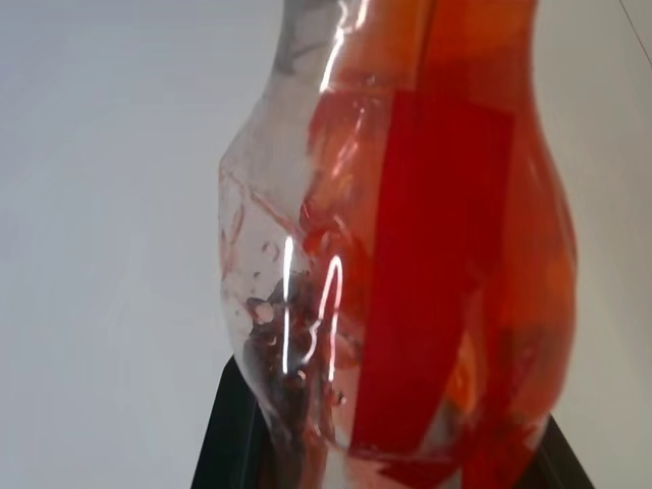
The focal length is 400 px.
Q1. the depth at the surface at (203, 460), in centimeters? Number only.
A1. 6.1

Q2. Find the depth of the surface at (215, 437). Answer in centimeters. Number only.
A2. 6.2

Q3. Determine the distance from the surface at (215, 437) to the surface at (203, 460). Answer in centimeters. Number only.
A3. 0.4

